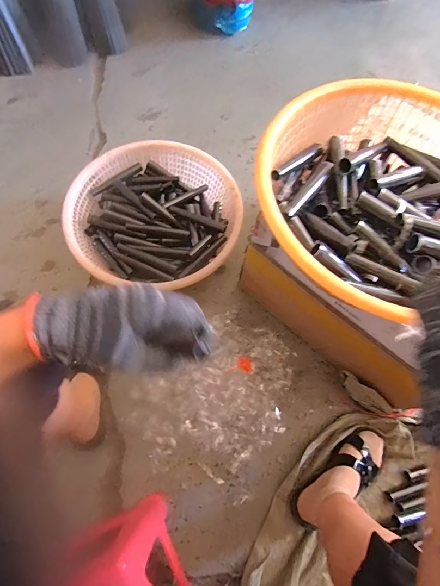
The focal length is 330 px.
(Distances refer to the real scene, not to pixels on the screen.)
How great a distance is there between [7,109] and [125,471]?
1100 millimetres

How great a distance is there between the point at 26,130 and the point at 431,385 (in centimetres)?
117.9

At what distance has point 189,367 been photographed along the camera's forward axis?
70.3 cm

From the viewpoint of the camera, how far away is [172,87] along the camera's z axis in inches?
42.16

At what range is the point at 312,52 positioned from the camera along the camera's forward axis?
3.796ft

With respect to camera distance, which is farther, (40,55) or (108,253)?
(40,55)

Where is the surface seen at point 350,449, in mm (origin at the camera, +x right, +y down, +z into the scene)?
(264, 316, 661)

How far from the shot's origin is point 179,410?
0.69 metres

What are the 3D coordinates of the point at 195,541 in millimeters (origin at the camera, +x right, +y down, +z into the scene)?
(-47, 477, 627)

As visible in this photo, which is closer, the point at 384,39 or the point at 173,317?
the point at 173,317

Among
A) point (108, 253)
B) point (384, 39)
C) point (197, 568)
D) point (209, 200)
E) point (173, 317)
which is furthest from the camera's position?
point (384, 39)

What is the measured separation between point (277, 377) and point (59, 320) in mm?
574

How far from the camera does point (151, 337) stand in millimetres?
266

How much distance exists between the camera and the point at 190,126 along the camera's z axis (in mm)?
1011

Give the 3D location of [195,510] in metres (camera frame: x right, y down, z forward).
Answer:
(-0.048, 0.432, 0.651)

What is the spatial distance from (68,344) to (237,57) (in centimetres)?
123.9

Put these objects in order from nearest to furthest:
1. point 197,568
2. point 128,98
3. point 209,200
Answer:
point 197,568 < point 209,200 < point 128,98

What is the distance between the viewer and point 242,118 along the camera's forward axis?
1021 millimetres

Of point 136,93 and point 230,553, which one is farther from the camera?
point 136,93

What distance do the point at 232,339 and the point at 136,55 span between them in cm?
103.2

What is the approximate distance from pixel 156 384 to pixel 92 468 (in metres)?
0.21

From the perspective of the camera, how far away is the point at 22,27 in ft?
3.30

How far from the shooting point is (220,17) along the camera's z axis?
109.8 centimetres
